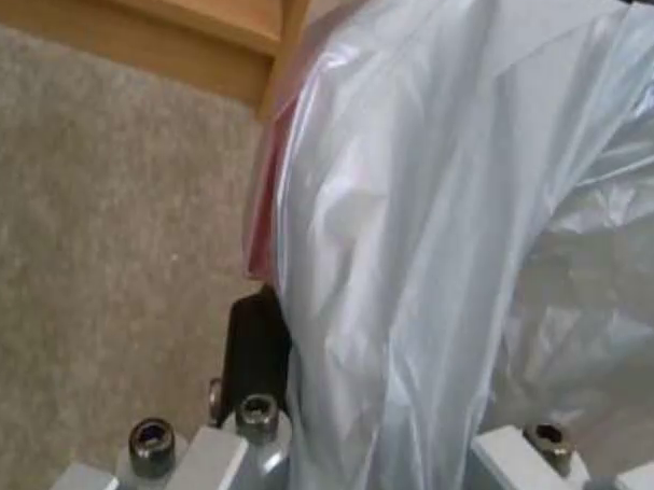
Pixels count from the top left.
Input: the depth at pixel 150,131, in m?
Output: ~0.41 metres
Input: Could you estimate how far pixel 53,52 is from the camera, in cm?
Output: ~40 centimetres
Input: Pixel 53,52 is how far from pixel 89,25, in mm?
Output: ~35 millimetres
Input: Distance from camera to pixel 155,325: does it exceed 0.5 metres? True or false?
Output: false
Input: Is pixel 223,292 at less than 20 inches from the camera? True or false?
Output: true
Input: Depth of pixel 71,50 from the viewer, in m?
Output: ~0.41 metres
